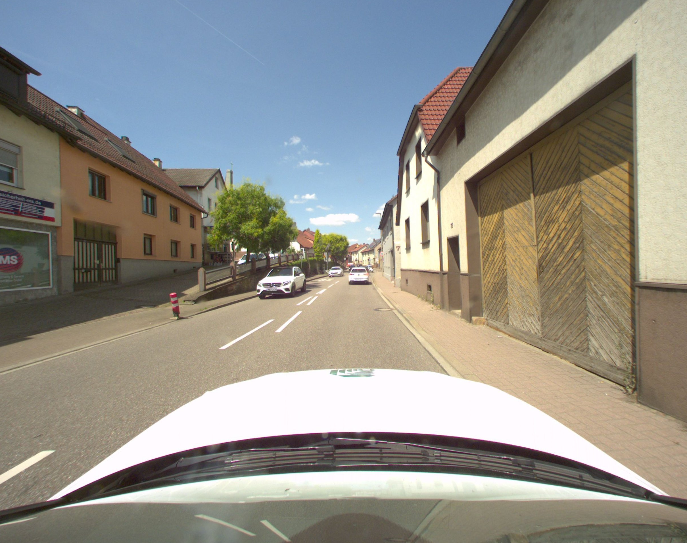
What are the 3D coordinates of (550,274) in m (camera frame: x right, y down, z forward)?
(3.31, 0.04, 4.34)

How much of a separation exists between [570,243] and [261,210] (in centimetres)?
1664

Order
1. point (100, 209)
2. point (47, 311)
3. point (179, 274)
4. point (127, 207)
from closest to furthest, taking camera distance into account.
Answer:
point (47, 311)
point (100, 209)
point (127, 207)
point (179, 274)

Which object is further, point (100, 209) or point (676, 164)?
point (100, 209)

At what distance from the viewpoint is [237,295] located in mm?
15454

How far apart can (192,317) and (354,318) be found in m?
5.69

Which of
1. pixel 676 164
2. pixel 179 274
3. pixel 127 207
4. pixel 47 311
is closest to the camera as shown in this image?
pixel 676 164

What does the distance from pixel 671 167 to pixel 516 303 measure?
338 cm

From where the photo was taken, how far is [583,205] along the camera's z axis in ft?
11.9

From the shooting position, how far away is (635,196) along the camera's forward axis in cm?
263

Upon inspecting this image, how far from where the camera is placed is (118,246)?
14968 millimetres

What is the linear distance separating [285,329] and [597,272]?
5.91m

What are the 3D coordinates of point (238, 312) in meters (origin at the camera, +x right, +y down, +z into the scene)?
(-3.81, 1.46, 10.13)

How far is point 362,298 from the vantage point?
13235 mm

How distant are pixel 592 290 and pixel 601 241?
665 mm

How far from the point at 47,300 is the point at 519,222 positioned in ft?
51.3

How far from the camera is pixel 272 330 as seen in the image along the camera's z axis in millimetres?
6758

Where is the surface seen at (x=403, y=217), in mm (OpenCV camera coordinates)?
(3337, -2929, 14991)

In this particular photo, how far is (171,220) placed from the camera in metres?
20.4

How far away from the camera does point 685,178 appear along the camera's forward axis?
2.24m

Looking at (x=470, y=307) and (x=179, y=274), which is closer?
(x=470, y=307)

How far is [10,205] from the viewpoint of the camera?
380 inches
